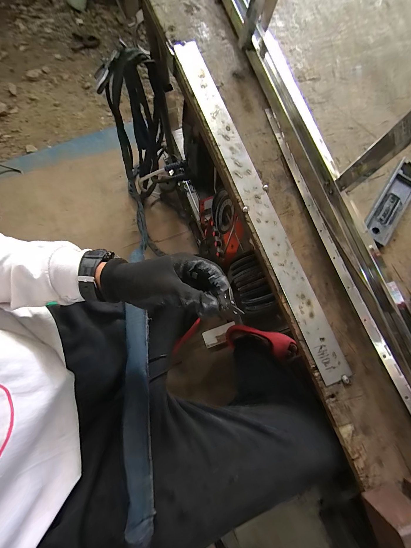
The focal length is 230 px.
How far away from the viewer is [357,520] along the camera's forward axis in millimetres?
354

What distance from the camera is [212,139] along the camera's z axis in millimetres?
435

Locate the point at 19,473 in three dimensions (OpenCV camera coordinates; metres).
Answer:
(-0.191, 0.205, 0.233)

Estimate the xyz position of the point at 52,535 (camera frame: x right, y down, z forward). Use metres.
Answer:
(-0.171, 0.292, 0.253)

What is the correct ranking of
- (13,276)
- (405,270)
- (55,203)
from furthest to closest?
(55,203) → (405,270) → (13,276)

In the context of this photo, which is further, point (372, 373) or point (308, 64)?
point (308, 64)

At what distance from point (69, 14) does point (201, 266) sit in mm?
2598

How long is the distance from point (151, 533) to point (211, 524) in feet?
0.24

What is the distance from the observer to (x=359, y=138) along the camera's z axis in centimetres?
44.4

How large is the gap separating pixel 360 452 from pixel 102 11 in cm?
280.9

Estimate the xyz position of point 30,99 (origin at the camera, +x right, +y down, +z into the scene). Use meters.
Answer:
(-1.114, -1.108, 1.443)

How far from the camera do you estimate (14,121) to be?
1.37 meters

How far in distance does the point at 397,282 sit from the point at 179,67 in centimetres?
59.2

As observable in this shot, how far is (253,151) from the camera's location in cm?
42.8

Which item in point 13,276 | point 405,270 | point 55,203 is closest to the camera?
point 13,276

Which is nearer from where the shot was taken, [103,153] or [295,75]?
[295,75]

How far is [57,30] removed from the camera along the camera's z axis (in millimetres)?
1648

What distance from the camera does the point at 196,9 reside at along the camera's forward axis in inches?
20.86

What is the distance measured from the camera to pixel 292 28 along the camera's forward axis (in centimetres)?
52.5

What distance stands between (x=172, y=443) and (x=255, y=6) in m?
0.74

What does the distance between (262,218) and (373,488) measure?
0.41 metres

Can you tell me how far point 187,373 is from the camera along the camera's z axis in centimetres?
100.2

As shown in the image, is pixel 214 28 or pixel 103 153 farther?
pixel 103 153
